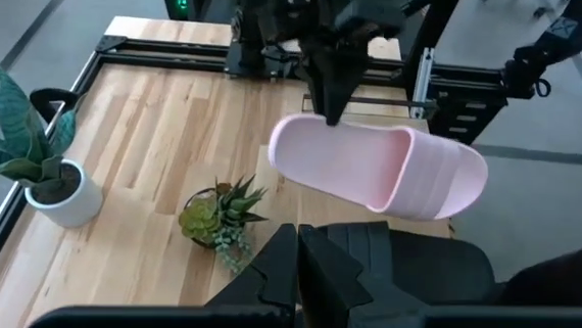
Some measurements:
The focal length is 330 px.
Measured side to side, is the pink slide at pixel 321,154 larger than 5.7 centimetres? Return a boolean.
True
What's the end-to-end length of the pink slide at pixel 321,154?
About 23.0 centimetres.
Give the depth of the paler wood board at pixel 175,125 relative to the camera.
About 71.1 centimetres.
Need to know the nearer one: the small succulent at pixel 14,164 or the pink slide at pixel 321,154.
The pink slide.
